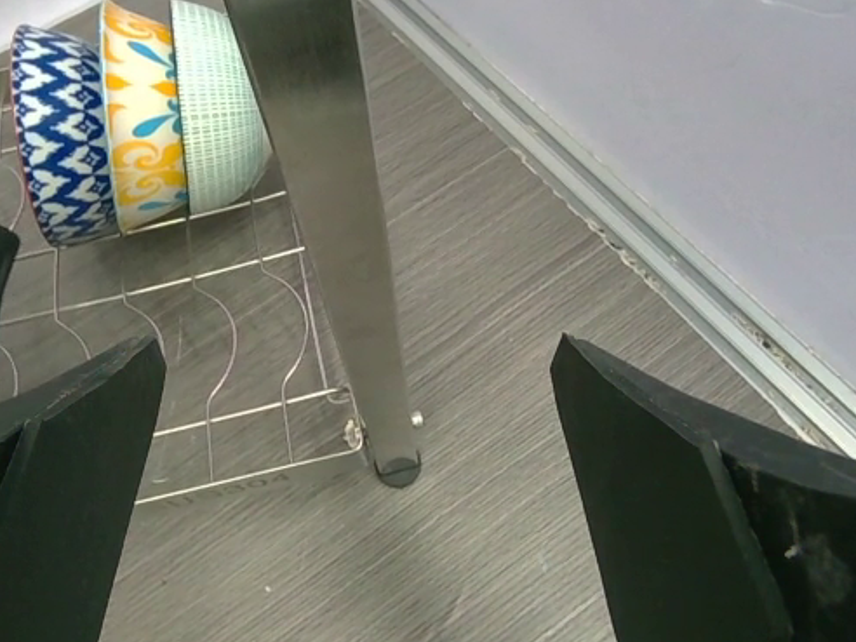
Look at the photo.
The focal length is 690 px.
Input: Quick one: is the yellow patterned bowl located at <136, 46> under 10 mm wide?
a) No b) Yes
Output: a) No
